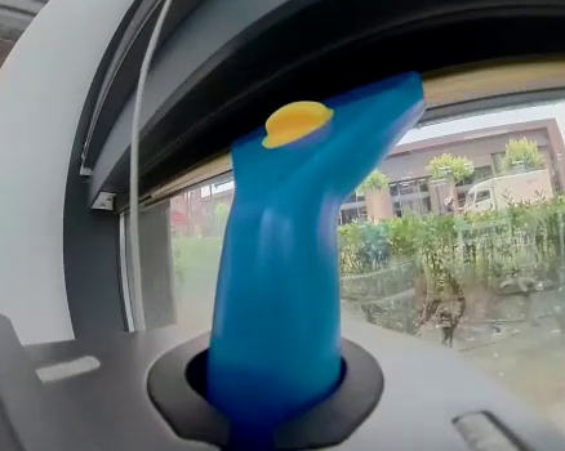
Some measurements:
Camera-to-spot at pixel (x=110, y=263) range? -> Estimated at 0.334 metres.
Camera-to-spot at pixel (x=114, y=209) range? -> Estimated at 0.347 metres.
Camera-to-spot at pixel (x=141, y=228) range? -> Estimated at 0.347 metres.
